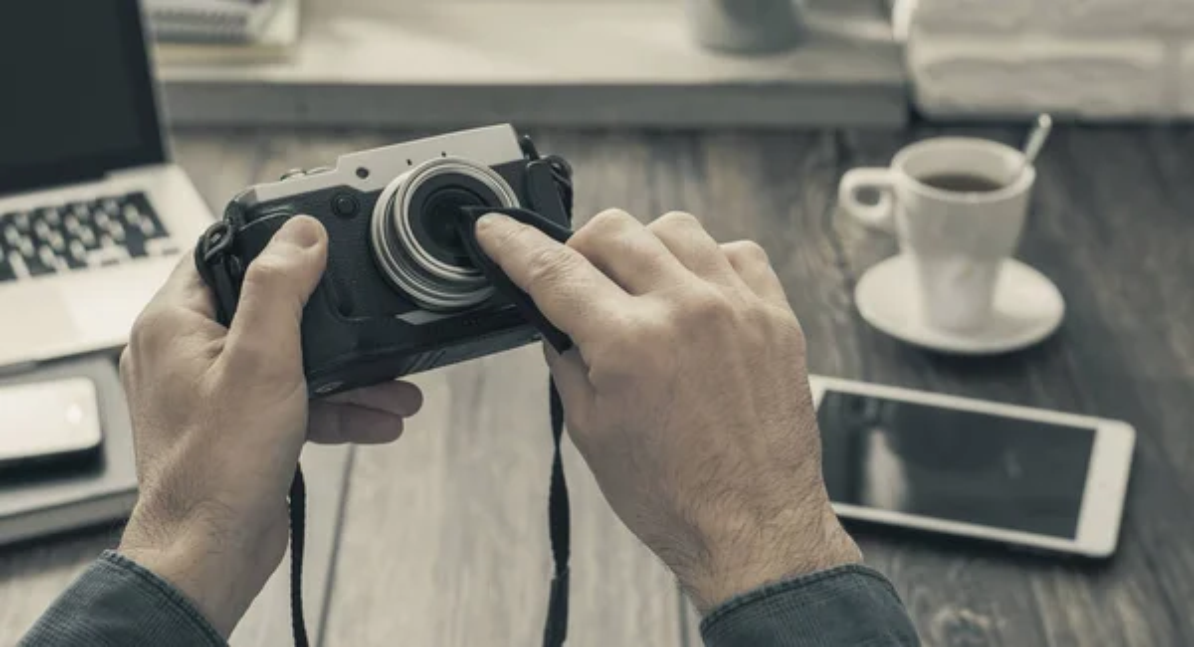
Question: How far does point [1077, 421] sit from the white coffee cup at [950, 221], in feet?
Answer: 0.4

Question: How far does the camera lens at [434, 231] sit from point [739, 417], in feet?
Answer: 0.5

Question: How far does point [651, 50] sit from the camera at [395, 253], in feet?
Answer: 2.0

